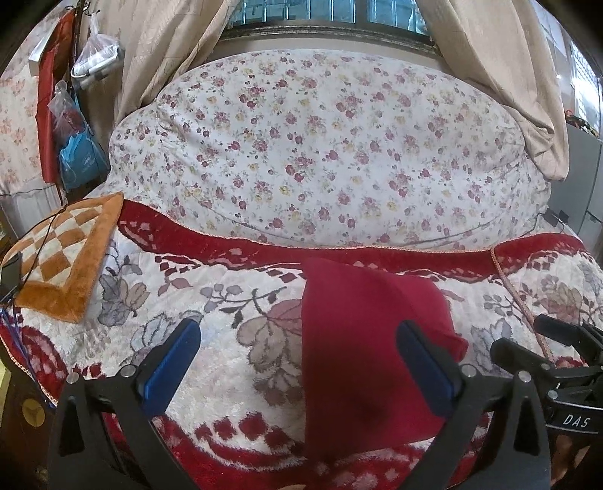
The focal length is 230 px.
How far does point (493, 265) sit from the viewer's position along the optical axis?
1.509 ft

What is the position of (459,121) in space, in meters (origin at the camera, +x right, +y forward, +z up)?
(0.465, 0.465, 0.378)

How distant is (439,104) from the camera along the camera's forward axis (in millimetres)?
460

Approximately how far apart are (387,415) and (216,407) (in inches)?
7.40

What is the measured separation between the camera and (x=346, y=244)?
0.547 meters

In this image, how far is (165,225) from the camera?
0.515 metres

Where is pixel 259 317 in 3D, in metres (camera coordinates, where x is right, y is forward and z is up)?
(-0.057, 0.329, -0.097)

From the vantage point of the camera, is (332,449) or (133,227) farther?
(133,227)

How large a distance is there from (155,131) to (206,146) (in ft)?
0.702

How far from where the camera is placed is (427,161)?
1.717 feet

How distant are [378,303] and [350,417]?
0.471ft

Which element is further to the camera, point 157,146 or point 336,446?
point 157,146

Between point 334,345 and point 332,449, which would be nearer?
point 332,449

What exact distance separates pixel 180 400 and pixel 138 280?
0.295 meters

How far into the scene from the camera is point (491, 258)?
477 mm

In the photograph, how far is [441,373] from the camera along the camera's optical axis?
60 millimetres

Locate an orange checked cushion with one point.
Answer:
(64, 260)

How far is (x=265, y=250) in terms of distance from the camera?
0.529 metres
